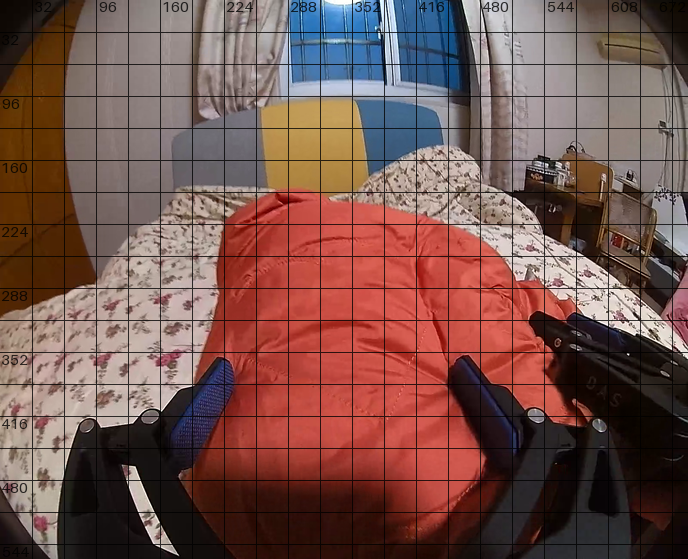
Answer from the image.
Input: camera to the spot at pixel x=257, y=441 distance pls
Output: Depth: 7.7 cm.
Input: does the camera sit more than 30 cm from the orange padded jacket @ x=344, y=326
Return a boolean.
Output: false
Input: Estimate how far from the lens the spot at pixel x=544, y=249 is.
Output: The camera is 37.2 cm from the spot at pixel x=544, y=249.
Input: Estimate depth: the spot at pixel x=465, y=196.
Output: It's 90.3 cm away.
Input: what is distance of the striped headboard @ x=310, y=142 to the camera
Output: Estimated at 86.8 cm.
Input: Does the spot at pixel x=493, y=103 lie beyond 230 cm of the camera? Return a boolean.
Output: false
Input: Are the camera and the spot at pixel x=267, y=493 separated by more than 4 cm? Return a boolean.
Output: true
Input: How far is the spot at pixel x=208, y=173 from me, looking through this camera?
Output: 83.2 cm from the camera.
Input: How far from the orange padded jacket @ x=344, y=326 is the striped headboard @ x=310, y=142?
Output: About 94.7 cm, straight-line.
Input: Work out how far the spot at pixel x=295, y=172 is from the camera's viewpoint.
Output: The spot at pixel x=295, y=172 sits about 88.3 cm away.
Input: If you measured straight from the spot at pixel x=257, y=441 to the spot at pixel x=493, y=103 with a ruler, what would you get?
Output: 153.6 cm
